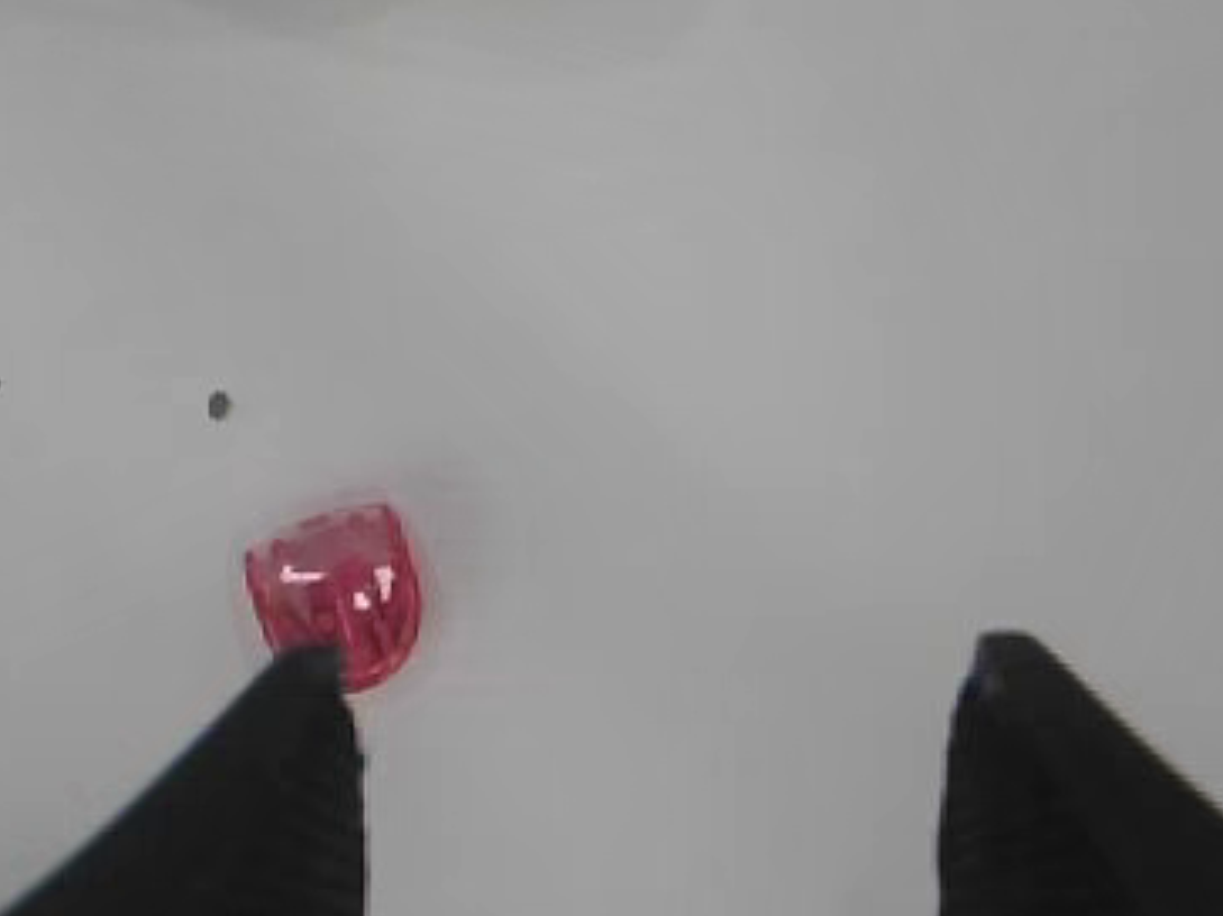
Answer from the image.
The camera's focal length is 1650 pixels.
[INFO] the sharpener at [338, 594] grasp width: 4 centimeters
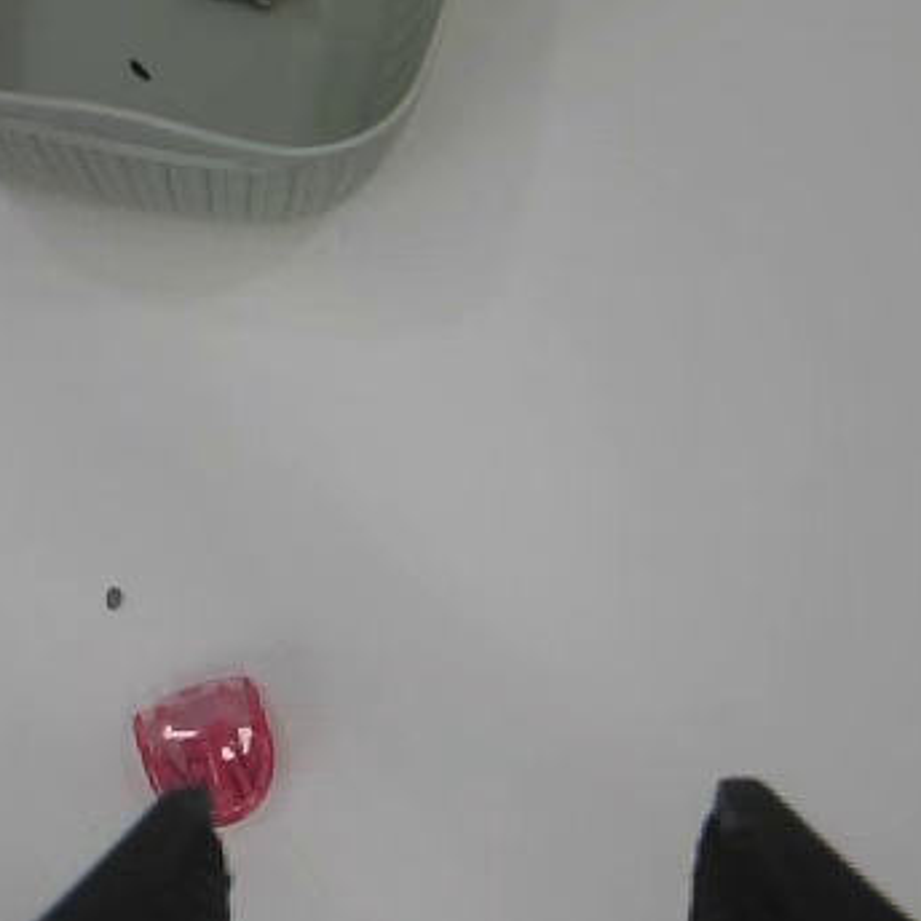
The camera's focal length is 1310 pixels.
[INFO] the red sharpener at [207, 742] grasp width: 4 centimeters
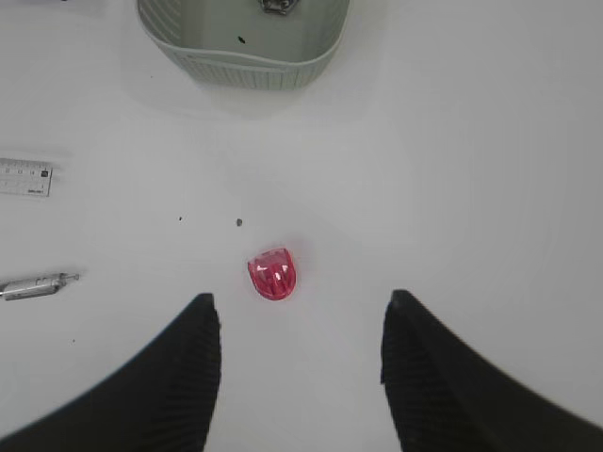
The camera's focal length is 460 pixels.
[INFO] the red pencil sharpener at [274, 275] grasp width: 4 centimeters
